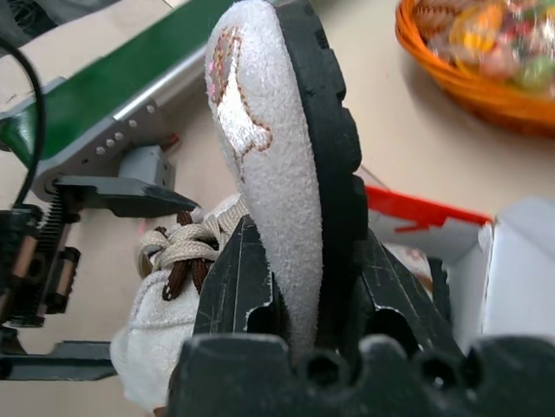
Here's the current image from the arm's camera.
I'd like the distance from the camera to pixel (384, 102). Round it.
35 cm
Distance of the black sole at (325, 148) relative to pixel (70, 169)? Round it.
29 cm
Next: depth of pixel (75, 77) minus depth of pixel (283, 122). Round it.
26 cm
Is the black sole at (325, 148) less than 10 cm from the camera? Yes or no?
yes
